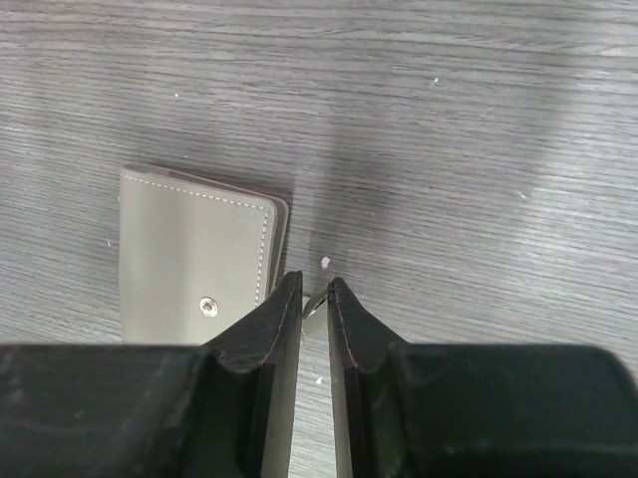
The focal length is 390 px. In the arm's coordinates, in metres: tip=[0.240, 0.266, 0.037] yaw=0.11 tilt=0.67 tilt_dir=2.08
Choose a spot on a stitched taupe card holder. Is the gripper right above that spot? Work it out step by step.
Stitched taupe card holder: at (202, 239)
Going straight down, the gripper lands at: (329, 267)
Gap right in the image ≈ -0.049 m
Gap up in the image ≈ 0.013 m
Image right, in the arm's axes = (cos(yaw), sin(yaw)) = (cos(0.11), sin(0.11)) = (0.994, 0.110)
Image up, in the arm's axes = (-sin(yaw), cos(yaw)) = (-0.110, 0.994)
Move = gap right * image right + gap up * image up = -0.049 * (0.994, 0.110) + 0.013 * (-0.110, 0.994) = (-0.050, 0.008) m
Target = tip + move = (0.240, 0.266) + (-0.050, 0.008) = (0.190, 0.274) m
Distance to move = sqrt((-0.050)^2 + 0.008^2) = 0.051 m
Lined up (within 0.02 m)? 0.051 >= 0.02, so no
